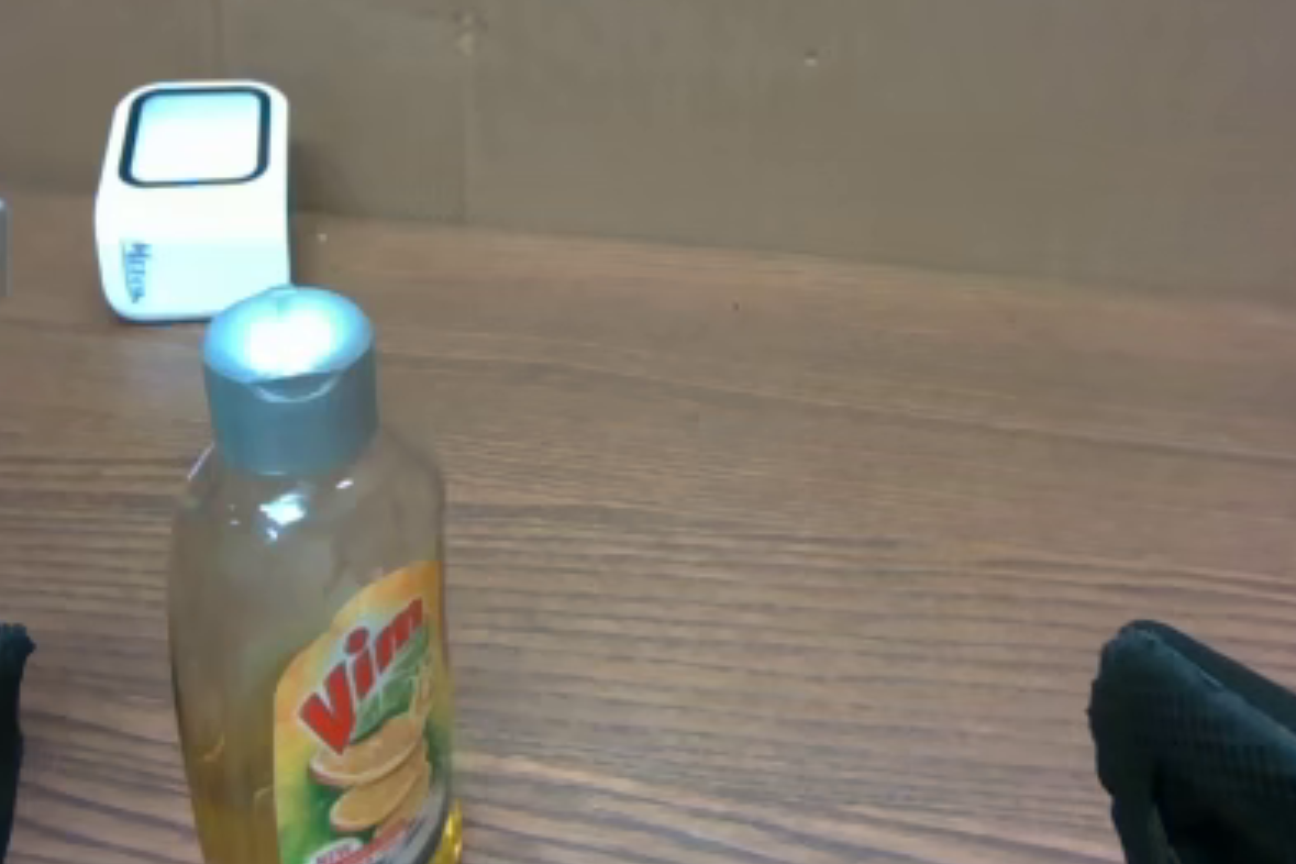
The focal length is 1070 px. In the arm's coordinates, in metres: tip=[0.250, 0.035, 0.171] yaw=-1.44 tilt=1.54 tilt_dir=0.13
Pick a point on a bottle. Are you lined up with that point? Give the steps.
Bottle: at (305, 552)
Going straight down, the gripper lands: below the image
Error right in the image ≈ -0.050 m
Error up in the image ≈ 0.085 m
Image right, in the arm's axes = (cos(yaw), sin(yaw)) = (cos(-1.44), sin(-1.44)) = (0.130, -0.991)
Image up, in the arm's axes = (-sin(yaw), cos(yaw)) = (0.991, 0.130)
Move = error right × image right + error up × image up = -0.050 × (0.130, -0.991) + 0.085 × (0.991, 0.130) = (0.078, 0.061) m
Target = tip + move = (0.250, 0.035) + (0.078, 0.061) = (0.328, 0.096) m
Length of the move = √(0.078² + 0.061²) = 0.099 m
Lined up (within 0.02 m)? 0.099 ≥ 0.02, so no
